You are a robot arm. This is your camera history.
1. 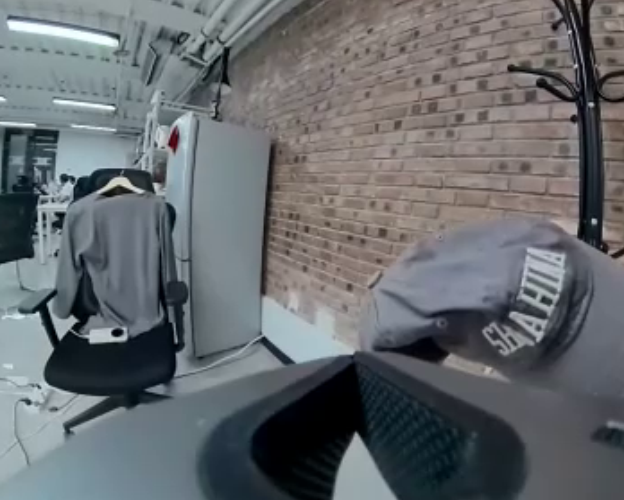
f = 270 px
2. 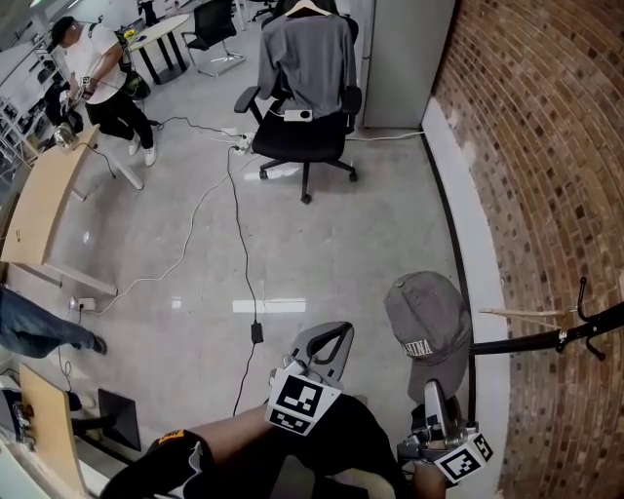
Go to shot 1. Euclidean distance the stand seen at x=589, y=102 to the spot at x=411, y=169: 721 mm.
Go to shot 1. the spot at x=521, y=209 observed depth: 718 mm.
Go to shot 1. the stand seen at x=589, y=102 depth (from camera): 337 mm.
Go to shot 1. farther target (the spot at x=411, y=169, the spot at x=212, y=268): The spot at x=212, y=268.
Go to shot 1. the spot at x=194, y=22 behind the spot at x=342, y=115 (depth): 862 mm.
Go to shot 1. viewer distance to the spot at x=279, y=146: 1836 mm.
